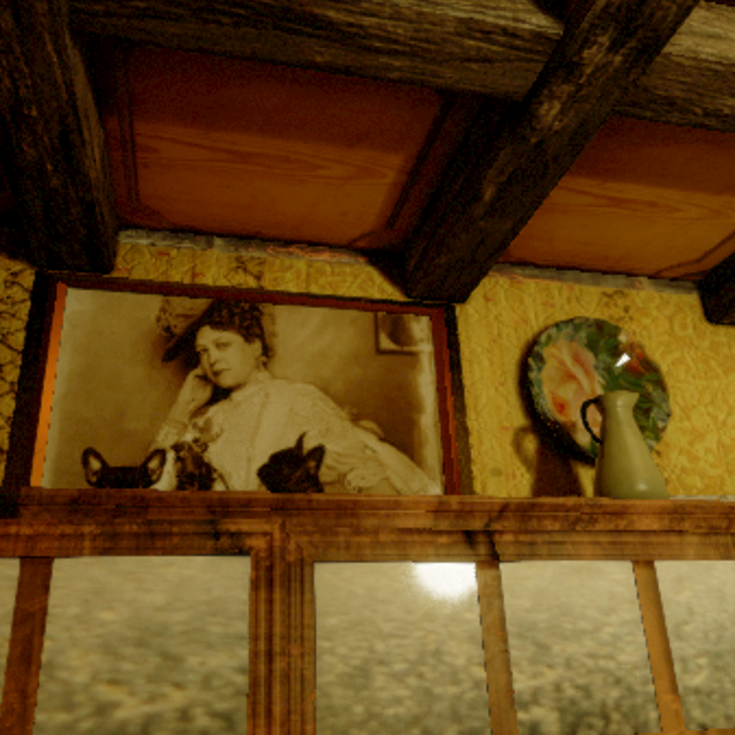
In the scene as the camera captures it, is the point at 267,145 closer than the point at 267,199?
Yes

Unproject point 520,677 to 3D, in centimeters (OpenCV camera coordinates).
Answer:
(21, 43, 96)

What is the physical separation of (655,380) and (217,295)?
1.08 meters

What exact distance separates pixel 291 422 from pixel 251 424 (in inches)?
3.3

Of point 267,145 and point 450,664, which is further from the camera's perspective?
point 267,145

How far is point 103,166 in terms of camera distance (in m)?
1.32

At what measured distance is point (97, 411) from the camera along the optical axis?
4.60ft

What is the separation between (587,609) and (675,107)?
82cm

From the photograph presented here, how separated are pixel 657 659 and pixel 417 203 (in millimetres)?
1009

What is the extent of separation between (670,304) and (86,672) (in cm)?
168

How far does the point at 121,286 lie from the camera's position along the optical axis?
1.51m

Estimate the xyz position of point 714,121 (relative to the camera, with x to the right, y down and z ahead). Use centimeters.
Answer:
(58, -41, 121)

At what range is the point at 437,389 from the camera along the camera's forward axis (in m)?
1.61

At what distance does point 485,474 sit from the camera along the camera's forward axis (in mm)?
1574

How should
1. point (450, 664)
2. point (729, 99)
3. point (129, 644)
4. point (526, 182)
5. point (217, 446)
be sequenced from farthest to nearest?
point (217, 446)
point (526, 182)
point (729, 99)
point (450, 664)
point (129, 644)

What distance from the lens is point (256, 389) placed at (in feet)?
4.94

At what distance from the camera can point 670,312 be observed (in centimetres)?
189

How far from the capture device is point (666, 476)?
169 cm

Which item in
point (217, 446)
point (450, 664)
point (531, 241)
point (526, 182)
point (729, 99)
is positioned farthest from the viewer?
point (531, 241)

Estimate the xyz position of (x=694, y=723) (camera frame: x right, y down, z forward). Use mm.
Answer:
(466, 509, 998)

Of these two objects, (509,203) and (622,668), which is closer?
(622,668)

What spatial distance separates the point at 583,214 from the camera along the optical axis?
1.64m

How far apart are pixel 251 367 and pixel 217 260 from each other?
28 centimetres
